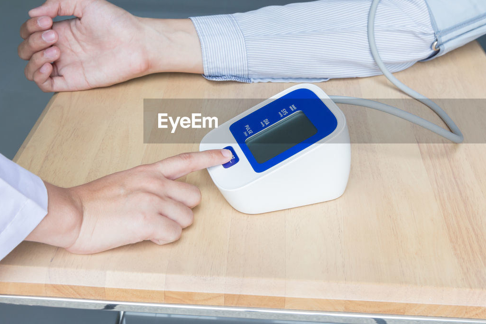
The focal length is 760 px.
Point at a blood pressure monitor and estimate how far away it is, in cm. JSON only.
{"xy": [282, 152], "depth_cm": 69.6}
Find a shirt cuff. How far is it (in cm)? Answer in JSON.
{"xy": [222, 47], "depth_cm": 88.3}
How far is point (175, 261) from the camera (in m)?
0.663
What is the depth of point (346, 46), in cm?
87.7
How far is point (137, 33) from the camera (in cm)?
87.5
